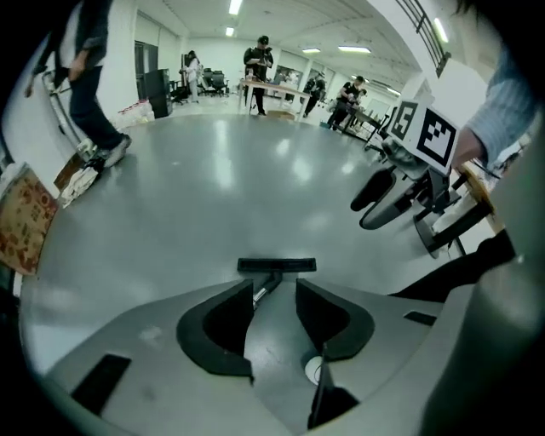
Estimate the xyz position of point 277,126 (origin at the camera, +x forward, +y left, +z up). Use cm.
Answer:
(134.8, -3.0, 111.8)

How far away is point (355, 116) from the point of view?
73.90 inches

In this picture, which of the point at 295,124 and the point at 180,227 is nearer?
the point at 180,227

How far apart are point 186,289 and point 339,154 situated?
1621 mm

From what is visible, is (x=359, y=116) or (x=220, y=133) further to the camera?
(x=359, y=116)

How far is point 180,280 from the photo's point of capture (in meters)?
0.35

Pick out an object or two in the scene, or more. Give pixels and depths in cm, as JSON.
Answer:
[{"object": "nozzle", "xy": [277, 266], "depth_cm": 41.0}]

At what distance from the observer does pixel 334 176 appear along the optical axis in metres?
0.90

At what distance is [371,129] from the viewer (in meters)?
3.79

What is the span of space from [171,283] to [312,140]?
1634 mm

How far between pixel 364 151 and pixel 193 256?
247.5cm

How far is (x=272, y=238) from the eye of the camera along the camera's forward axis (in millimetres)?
511

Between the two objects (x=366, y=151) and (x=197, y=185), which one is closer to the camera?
(x=197, y=185)

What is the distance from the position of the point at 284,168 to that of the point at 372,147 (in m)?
2.12

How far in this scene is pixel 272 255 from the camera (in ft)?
1.54

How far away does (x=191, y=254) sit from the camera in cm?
40.5

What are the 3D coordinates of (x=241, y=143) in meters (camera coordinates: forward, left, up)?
(0.919, 0.263, 0.605)

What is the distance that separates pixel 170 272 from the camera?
35.0 centimetres
